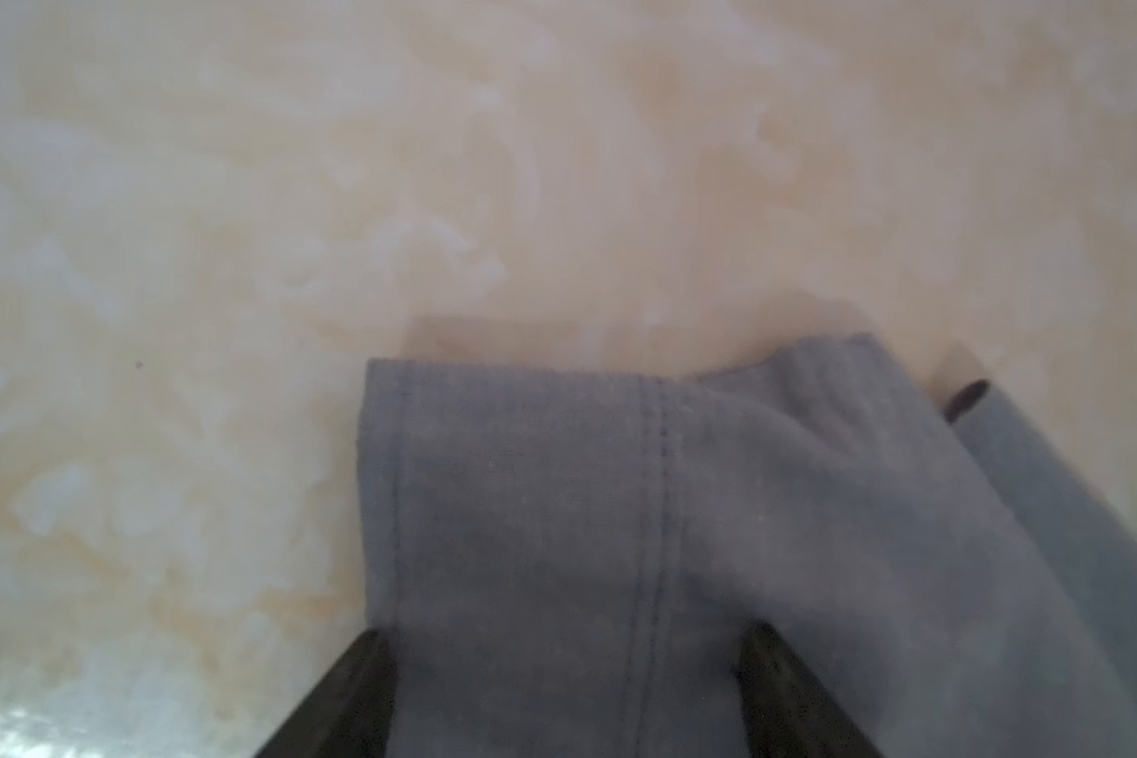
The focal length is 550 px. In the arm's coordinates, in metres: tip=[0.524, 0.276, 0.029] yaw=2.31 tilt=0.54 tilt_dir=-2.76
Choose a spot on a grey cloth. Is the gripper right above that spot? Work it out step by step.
Grey cloth: pixel (597, 518)
Going straight down, the gripper lands at: (556, 662)
Gap right in the image ≈ 0.007 m
Gap up in the image ≈ 0.024 m
Image right, in the arm's axes = (cos(yaw), sin(yaw)) = (cos(2.31), sin(2.31)) = (-0.674, 0.739)
Image up, in the arm's axes = (-sin(yaw), cos(yaw)) = (-0.739, -0.674)
Move = gap right × image right + gap up × image up = 0.007 × (-0.674, 0.739) + 0.024 × (-0.739, -0.674) = (-0.022, -0.011) m
New position = tip + move = (0.524, 0.276) + (-0.022, -0.011) = (0.502, 0.265) m
Length of the move = √((-0.022)² + (-0.011)²) = 0.025 m
Lined up (within 0.02 m)? 0.025 ≥ 0.02, so no
